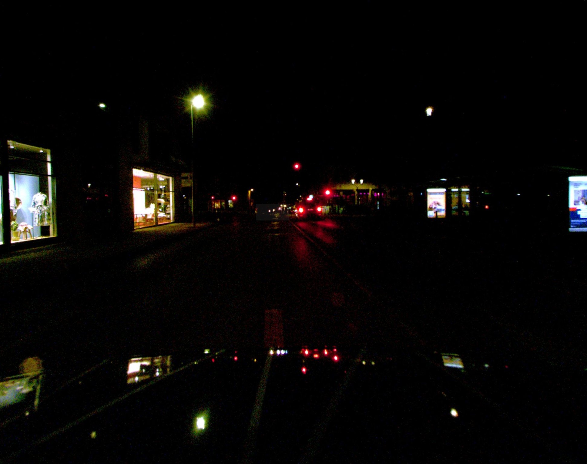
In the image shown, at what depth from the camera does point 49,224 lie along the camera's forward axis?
31.1ft

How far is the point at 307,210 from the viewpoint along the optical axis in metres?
23.8

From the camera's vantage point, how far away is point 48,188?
406 inches

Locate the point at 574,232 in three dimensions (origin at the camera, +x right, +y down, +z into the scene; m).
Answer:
(9.41, -0.05, 10.15)

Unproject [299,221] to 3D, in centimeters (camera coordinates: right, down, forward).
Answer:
(37, -96, 2422)

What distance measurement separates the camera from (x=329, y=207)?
4129 centimetres

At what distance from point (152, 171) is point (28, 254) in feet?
32.2

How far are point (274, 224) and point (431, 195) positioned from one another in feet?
35.5

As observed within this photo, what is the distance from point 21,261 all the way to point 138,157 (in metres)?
9.48

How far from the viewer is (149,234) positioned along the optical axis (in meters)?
14.0

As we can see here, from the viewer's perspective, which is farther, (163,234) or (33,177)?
(163,234)

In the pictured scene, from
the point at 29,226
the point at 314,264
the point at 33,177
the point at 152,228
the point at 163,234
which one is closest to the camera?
the point at 314,264

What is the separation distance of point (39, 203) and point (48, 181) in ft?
2.86

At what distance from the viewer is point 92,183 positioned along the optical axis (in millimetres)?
13300

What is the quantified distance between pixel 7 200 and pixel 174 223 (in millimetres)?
12867

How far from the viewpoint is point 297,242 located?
11803 millimetres

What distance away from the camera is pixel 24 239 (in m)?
8.79

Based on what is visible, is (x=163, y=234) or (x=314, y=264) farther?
(x=163, y=234)

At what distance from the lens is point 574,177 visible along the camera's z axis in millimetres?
11029

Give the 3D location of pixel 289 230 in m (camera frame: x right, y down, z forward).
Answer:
(-0.35, -0.17, 17.35)

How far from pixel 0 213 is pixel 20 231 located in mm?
1104

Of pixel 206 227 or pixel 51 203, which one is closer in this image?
pixel 51 203

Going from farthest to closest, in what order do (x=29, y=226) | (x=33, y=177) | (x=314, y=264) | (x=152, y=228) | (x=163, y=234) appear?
(x=152, y=228) > (x=163, y=234) > (x=29, y=226) > (x=33, y=177) > (x=314, y=264)
